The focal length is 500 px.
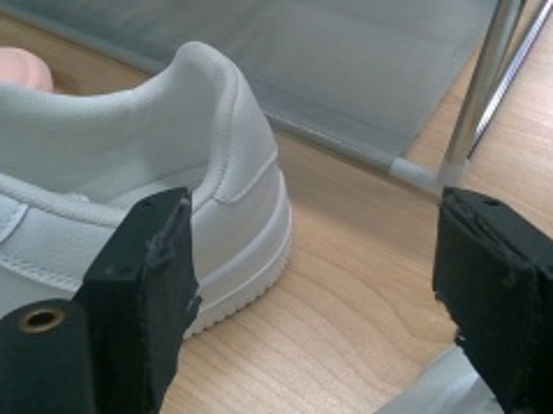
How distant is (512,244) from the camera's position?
0.253 ft

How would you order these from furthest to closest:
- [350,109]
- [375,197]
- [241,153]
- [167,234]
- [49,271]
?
1. [350,109]
2. [375,197]
3. [241,153]
4. [49,271]
5. [167,234]

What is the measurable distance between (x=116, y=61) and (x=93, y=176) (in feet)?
0.513

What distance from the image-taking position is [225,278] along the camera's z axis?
0.665 feet

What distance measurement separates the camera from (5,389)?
0.054 meters

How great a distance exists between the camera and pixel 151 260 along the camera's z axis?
76 mm

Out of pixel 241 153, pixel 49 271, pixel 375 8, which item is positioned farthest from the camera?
pixel 375 8

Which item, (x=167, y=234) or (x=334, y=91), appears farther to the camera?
(x=334, y=91)

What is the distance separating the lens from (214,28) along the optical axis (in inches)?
14.50

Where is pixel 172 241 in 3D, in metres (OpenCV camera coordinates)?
(-0.018, 0.006, 0.086)

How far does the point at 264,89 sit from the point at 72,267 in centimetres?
20.0

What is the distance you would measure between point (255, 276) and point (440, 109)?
0.167m

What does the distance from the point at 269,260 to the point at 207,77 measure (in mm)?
82

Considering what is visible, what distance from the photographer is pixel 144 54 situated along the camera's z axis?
0.351m

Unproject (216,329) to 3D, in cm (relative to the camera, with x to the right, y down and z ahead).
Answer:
(-2.7, 5.4, 22.3)

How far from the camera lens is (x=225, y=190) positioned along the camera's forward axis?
0.575ft

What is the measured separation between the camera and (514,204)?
26.3 centimetres

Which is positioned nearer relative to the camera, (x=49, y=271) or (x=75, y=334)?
(x=75, y=334)

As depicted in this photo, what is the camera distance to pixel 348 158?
0.938 ft

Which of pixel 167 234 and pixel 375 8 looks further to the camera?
pixel 375 8

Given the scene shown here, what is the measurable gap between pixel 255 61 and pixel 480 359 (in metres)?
0.290

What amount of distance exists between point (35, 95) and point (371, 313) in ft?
0.542

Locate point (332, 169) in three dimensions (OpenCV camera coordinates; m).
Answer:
(0.031, -0.021, 0.281)
